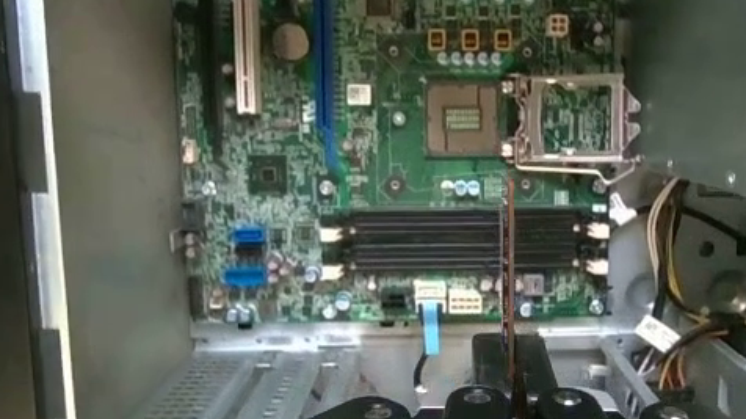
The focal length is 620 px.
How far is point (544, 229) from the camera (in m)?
0.359
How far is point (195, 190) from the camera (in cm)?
35.0
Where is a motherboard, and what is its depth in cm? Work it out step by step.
Pixel: (381, 72)
Endpoints: (181, 107), (631, 102)
Size in pixels = √((631 − 181)² + (107 − 102)²) = 450 px
Physical size ≈ 24.8 cm
Depth = focal length × physical size / size in pixels = 620 × 24.8 / 450 = 34.2 cm
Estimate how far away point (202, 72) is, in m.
0.339
